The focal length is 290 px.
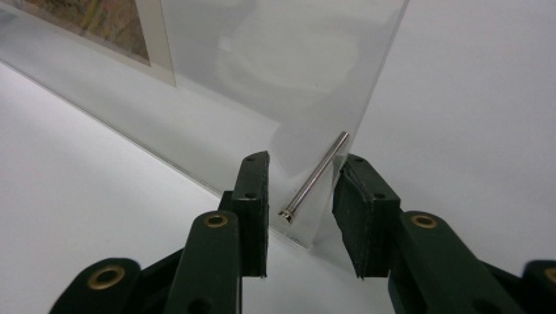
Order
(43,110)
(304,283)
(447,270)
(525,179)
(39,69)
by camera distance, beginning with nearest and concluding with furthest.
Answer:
(447,270)
(304,283)
(525,179)
(43,110)
(39,69)

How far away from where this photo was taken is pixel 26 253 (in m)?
0.131

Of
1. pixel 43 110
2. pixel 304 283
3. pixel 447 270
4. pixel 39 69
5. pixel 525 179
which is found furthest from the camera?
pixel 39 69

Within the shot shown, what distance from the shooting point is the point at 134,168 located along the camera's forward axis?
6.10 inches

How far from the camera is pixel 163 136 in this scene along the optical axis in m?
0.172

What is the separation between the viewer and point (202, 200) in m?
0.143

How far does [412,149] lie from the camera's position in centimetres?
15.6

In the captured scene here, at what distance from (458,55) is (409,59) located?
0.034 m

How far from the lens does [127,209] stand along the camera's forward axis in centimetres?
14.2

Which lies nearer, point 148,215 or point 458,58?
point 148,215

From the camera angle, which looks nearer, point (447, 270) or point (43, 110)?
point (447, 270)

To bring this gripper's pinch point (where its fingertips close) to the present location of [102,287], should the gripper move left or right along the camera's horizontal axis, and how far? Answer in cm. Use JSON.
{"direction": "left", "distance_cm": 4.2}

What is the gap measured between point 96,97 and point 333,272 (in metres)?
0.183

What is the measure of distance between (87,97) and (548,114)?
28.7cm

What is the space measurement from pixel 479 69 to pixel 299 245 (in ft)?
0.549

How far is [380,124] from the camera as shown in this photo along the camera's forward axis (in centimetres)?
16.5

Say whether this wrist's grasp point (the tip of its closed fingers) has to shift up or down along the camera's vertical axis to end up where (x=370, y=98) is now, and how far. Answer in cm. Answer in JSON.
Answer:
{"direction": "up", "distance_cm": 4.5}

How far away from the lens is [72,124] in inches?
6.83

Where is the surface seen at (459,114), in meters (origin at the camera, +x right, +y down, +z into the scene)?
(0.108, -0.026, 0.167)

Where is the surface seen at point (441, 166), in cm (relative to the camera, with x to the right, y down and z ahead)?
(8.7, 0.5, 14.9)

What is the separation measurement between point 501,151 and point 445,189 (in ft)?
0.142

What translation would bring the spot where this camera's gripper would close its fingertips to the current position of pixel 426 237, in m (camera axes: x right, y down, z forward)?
(0.025, 0.010, -0.049)

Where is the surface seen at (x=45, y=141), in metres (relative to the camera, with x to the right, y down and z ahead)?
(-0.137, -0.009, 0.167)

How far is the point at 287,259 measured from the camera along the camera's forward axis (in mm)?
127

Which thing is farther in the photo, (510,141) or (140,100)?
(140,100)

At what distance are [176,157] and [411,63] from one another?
0.540 ft

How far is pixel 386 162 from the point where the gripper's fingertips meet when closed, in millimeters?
63
